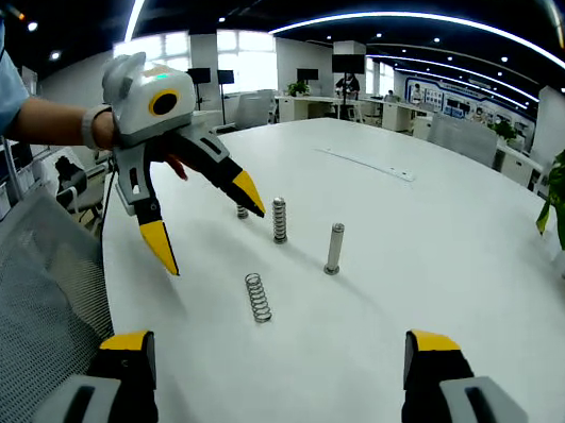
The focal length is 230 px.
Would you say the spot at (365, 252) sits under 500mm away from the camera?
Yes
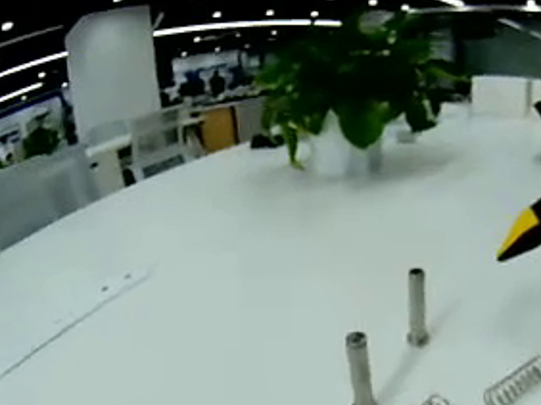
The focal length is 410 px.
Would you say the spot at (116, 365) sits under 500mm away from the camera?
Yes
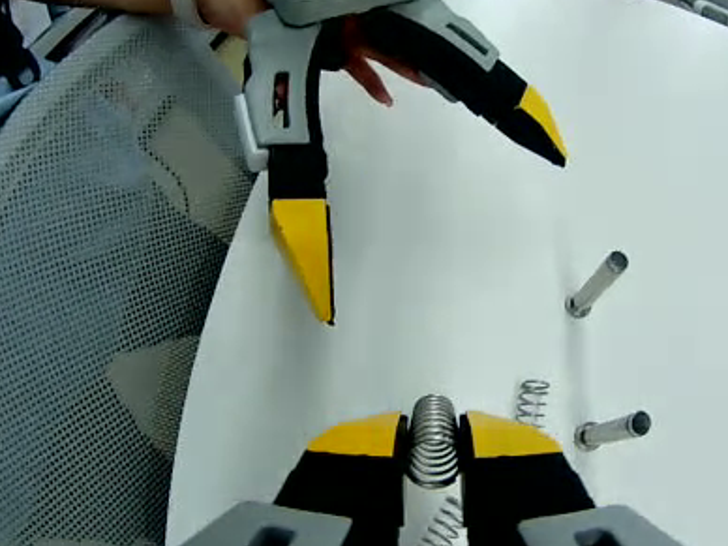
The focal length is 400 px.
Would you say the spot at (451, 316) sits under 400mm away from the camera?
Yes
